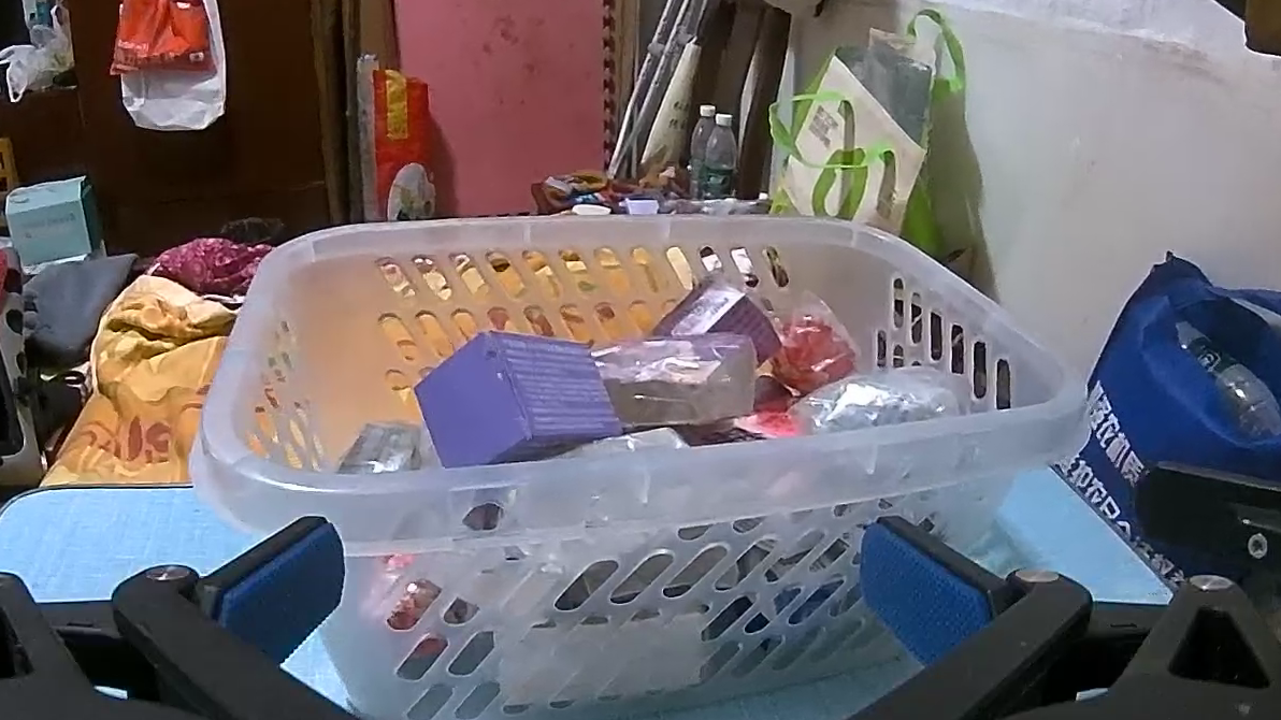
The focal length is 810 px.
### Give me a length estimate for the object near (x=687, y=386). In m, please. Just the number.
0.06

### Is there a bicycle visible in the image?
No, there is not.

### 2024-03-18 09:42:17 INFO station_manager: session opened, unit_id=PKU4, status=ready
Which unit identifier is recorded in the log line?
PKU4

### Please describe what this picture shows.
A translucent plastic basket holding boxes and wrapped packages stands between the jaws of a gripper in a cluttered room.

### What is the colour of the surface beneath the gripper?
Light blue

